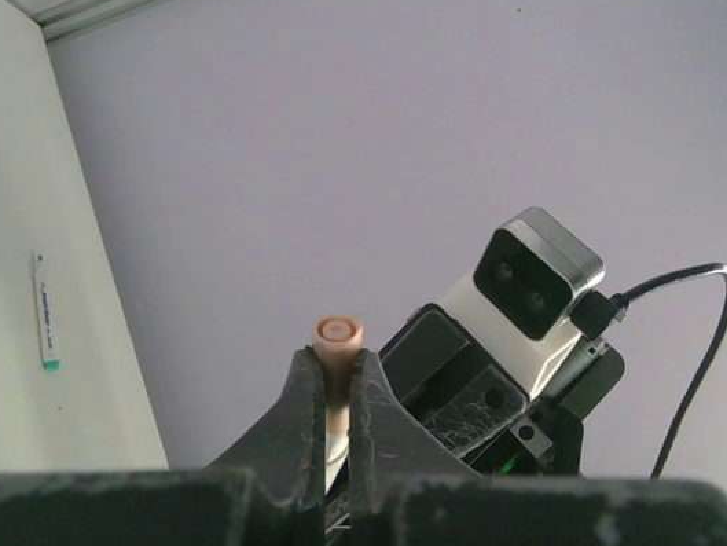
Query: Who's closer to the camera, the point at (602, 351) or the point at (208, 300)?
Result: The point at (602, 351).
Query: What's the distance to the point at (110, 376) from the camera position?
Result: ~0.604 m.
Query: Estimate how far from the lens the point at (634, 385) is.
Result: ~0.696 m.
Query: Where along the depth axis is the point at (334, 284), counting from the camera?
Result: ~0.729 m.
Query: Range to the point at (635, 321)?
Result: ~0.701 m.
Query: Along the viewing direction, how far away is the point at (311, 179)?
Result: ~0.739 m.
